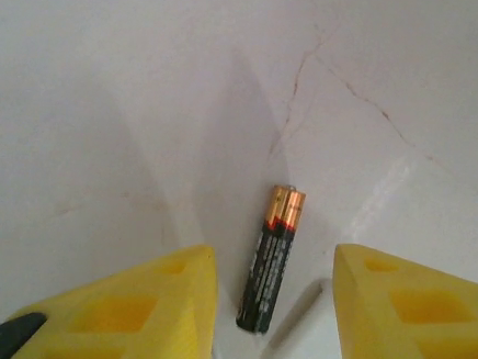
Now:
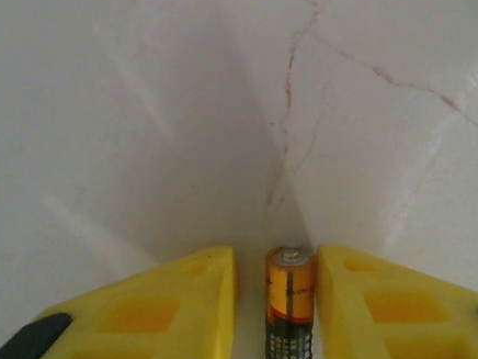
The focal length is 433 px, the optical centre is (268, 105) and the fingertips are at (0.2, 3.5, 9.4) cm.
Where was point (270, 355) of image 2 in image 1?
[264, 252]
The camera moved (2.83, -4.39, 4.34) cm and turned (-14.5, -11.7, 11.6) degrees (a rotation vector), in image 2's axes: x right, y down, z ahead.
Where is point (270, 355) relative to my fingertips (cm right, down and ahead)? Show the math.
In image 1: (264, 252)
Lens distortion: small
With the camera's turn undone = (264, 252) rotated by (14.5, 11.7, -11.6) degrees = (370, 129)
Disparity in y = 129 - 355 = -226 px
Pixels from centre = 129 - 105 = 24 px
Depth = (focal length × move down - pixels from centre × move ahead) / disparity = (433 × (-4.39) - 24 × 4.34) / (-226) = (-1900.87 - 104.16) / (-226) = -2005.03 / (-226) = 8.9 cm
Right of the camera = (x - centre x) × depth / focal length = (270 - 268) × 8.9 / 433 = 0.0 cm
Down from the camera = (y - centre y) × depth / focal length = (355 - 105) × 8.9 / 433 = 5.1 cm
Offset = (right, down, depth) - fingertips = (0.0, 5.1, 8.9) - (0.2, 3.5, 9.4) = (-0.2, 1.6, -0.5) cm
Would the fingertips close on that exact spot? maybe
